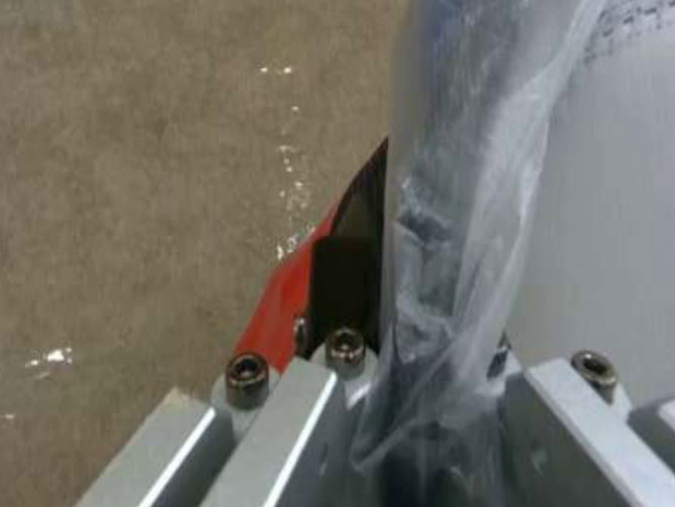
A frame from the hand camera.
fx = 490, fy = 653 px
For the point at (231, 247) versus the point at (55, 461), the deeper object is the point at (231, 247).
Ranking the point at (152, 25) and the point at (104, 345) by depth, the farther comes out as the point at (152, 25).
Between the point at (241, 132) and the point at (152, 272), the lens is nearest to the point at (152, 272).
